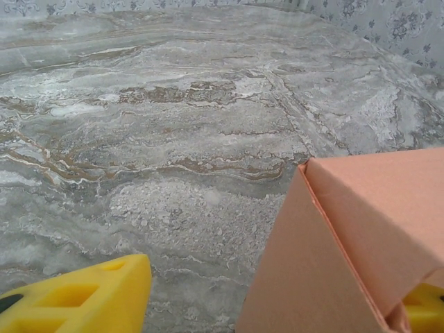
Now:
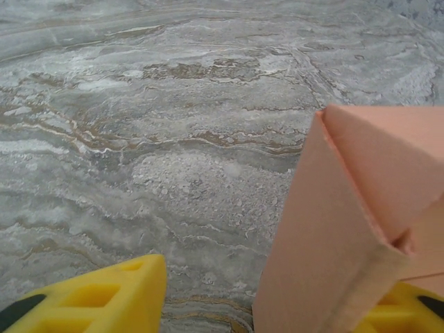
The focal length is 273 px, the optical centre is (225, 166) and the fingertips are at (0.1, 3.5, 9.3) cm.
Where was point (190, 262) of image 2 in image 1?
[172, 297]
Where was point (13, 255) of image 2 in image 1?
out of view
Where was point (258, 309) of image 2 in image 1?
out of view
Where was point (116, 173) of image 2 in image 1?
[93, 205]
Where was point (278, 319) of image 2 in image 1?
out of view
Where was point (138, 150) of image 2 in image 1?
[115, 180]
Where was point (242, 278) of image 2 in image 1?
[225, 311]
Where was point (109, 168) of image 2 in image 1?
[86, 200]
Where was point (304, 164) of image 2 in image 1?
[290, 217]
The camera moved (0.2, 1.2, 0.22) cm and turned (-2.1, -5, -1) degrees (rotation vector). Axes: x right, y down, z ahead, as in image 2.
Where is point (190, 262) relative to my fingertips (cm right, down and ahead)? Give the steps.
In image 1: (172, 297)
Lens distortion: small
Without the rotation = (172, 297) rotated by (2.1, 5, 1) degrees = (195, 283)
Shift in y = 283 - 262 = 21 px
Pixels from centre = 283 - 166 = 117 px
Depth = (focal length × move down - pixels from centre × move ahead) / shift = (273 × 1.2 - 117 × 0.22) / 21 = (327.6 - 25.74) / 21 = 301.86 / 21 = 14.4 cm
Right of the camera = (x - centre x) × depth / focal length = (190 - 225) × 14.4 / 273 = -1.8 cm
Down from the camera = (y - centre y) × depth / focal length = (262 - 166) × 14.4 / 273 = 5.1 cm
From the fingertips = (right, down, depth) - fingertips = (-1.8, 5.1, 14.4) - (0.1, 3.5, 9.3) = (-1.9, 1.6, 5.1) cm
Between the fingers? no
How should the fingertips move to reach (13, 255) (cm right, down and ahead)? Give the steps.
In image 1: out of view, so can't triangulate
Estimated depth ≈ 12.9 cm
Right of the camera ≈ -10.2 cm
Down from the camera ≈ 4.3 cm
From the fingertips = (right, down, depth) - fingertips = (-10.2, 4.3, 12.9) - (0.1, 3.5, 9.3) = (-10.3, 0.8, 3.6) cm
Between the fingers? no
